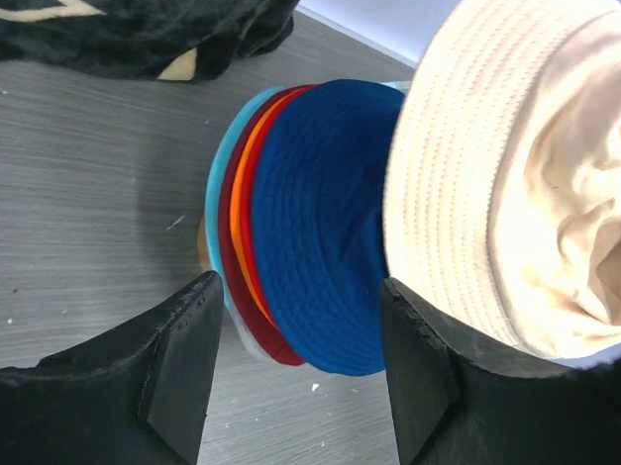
Input: Estimate depth: pixel (327, 90).
Output: Somewhere near 33 cm.
Input: How far is it from pixel (379, 178) over to pixel (158, 294)?
Output: Looks like 25 cm.
Input: Pixel (327, 90) and pixel (179, 287): distance?
Output: Estimated: 23 cm.
Input: Judging from the image, how far is pixel (86, 73) from pixel (174, 234)?
Output: ~17 cm
Input: Camera distance of pixel (174, 234)?
Output: It's about 42 cm away.
